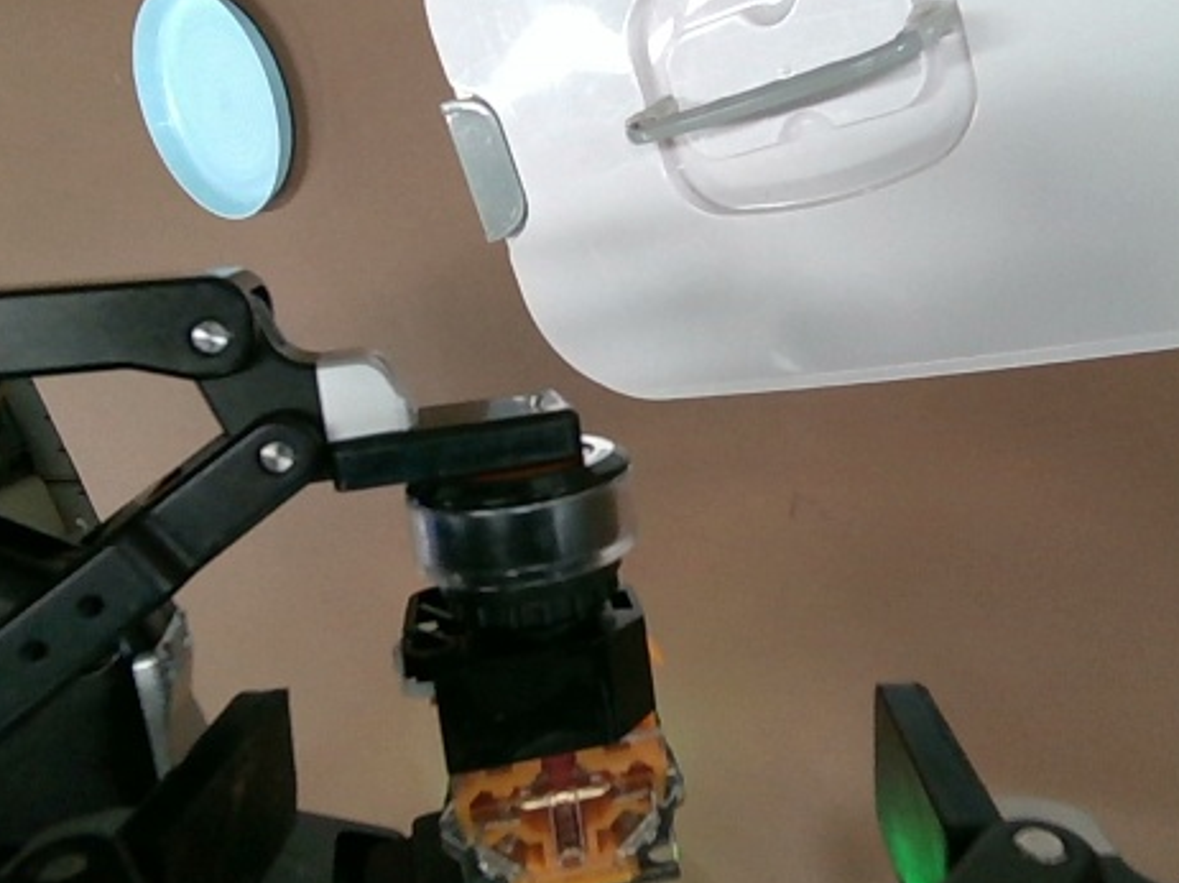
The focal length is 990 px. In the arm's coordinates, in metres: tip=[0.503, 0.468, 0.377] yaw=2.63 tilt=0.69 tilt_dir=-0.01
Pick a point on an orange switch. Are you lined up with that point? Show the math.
Orange switch: at (555, 815)
Where the gripper would land if lowered straight down: (583, 705)
Offset right in the image: about 0.008 m (measured parallel to the ground, though from here the point appears left of the landing spot)
Offset up in the image: about -0.002 m
Image right, in the arm's axes = (cos(yaw), sin(yaw)) = (cos(2.63), sin(2.63)) = (-0.872, 0.490)
Image up, in the arm's axes = (-sin(yaw), cos(yaw)) = (-0.490, -0.872)
Move = offset right * image right + offset up * image up = 0.008 * (-0.872, 0.490) + (-0.002) * (-0.490, -0.872) = (-0.006, 0.006) m
Target = tip + move = (0.503, 0.468) + (-0.006, 0.006) = (0.497, 0.474) m
Distance to move = sqrt((-0.006)^2 + 0.006^2) = 0.008 m
Lined up (within 0.02 m)? 0.008 < 0.02, so yes
